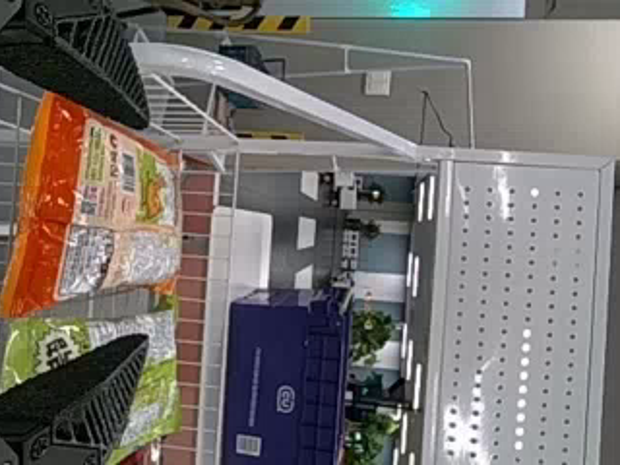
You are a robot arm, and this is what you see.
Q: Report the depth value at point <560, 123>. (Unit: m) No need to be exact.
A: Close to 2.00 m.
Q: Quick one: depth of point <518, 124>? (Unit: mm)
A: Maybe 2032 mm.
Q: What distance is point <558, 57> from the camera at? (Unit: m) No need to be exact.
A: Looks like 2.00 m.
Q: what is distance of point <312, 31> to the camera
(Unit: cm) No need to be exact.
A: 221 cm, roughly.
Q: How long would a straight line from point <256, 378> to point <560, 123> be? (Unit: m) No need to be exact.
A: Close to 1.85 m.
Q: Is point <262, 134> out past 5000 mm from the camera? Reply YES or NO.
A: NO.
